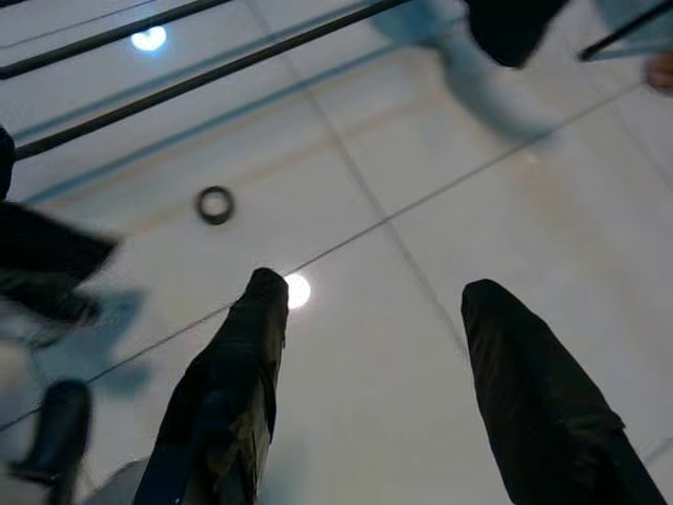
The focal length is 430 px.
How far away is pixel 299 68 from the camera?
0.776 meters

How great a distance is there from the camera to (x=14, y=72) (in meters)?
0.658

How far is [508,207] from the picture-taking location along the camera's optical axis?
0.782 m

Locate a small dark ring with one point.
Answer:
(216, 205)

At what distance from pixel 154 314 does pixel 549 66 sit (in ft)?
2.910

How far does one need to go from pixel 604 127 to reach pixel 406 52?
0.427 m

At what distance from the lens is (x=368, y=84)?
79.9 centimetres

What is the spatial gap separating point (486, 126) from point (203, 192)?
0.539 metres

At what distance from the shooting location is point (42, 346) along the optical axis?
1.922 ft

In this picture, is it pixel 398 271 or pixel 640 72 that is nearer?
pixel 398 271

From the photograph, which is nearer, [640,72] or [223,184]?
[223,184]

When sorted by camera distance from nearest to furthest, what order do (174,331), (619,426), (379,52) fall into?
(619,426) → (174,331) → (379,52)

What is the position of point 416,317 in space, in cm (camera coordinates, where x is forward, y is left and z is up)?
(68.8, -12.8, -11.0)

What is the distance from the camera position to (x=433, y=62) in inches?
33.07

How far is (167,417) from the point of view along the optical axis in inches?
2.68

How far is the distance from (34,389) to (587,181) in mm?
978

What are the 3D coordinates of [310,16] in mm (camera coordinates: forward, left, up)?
(815, 52, 447)

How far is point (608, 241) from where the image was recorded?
79.5cm
